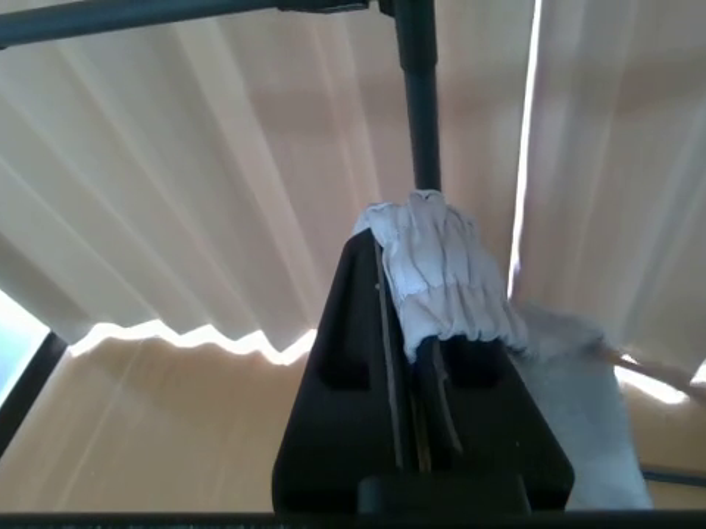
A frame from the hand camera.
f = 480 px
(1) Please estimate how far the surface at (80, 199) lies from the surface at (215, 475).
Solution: Straight line: 0.751 m.
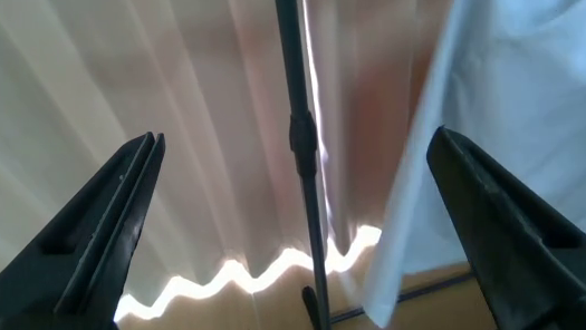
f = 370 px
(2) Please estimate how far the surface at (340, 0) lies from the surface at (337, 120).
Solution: Straight line: 0.269 m.
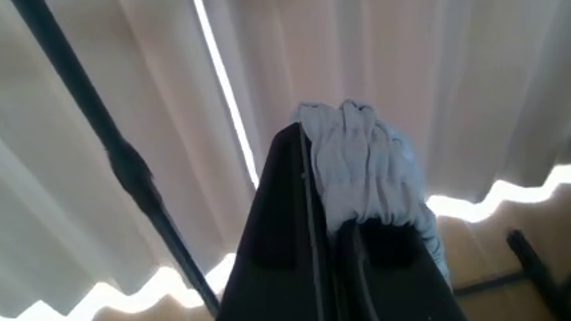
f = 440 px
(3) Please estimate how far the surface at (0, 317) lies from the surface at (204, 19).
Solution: Straight line: 1.096 m.
